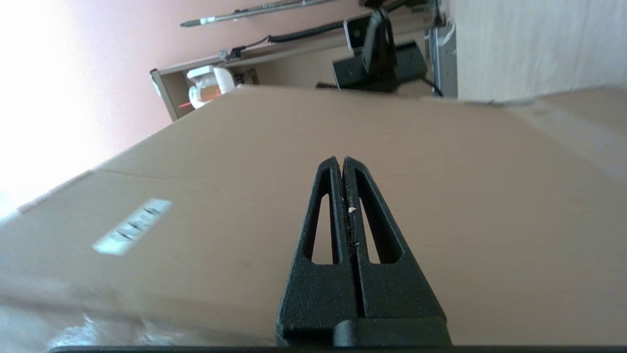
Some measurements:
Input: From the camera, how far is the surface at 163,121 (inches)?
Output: around 55.3 in
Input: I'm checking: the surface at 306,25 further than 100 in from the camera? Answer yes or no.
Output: no
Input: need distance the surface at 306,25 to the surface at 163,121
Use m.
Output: around 0.744 m
